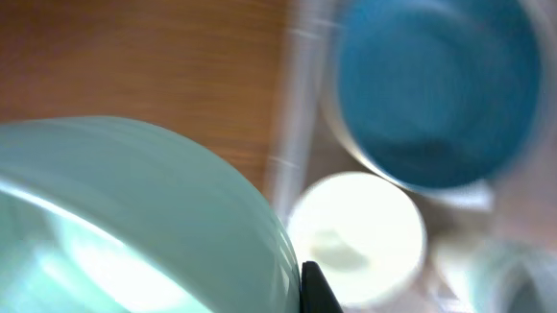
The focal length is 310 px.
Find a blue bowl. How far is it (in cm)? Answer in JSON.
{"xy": [439, 66], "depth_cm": 30.9}
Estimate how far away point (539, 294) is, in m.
0.243
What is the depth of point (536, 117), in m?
0.268
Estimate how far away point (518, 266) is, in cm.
22.6
